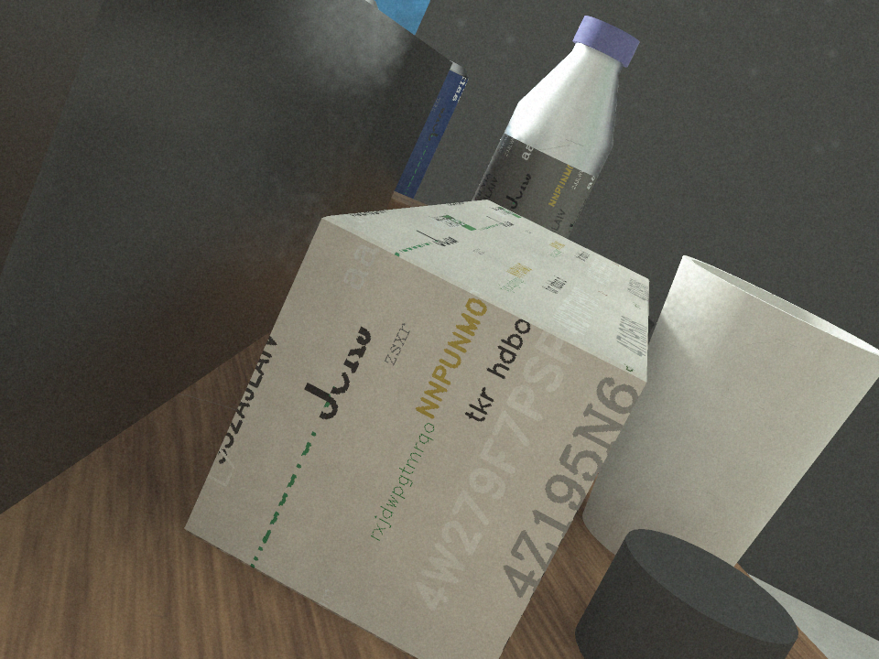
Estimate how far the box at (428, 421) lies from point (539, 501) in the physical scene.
The Euclidean distance from point (539, 501) to the box at (428, 421) measures 0.027 m.
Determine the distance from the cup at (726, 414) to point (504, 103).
The direct distance between the cup at (726, 414) and point (504, 103) works out to 2.502 m.
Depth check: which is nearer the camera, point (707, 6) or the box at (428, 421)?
In this photo, of point (707, 6) and the box at (428, 421), the one closer to the camera is the box at (428, 421).
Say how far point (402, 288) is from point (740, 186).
Point (740, 186) lies at a distance from point (402, 288) of about 2.591 m.
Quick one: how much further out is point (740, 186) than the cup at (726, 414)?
Compared with the cup at (726, 414), point (740, 186) is farther from the lens by 2.346 m.
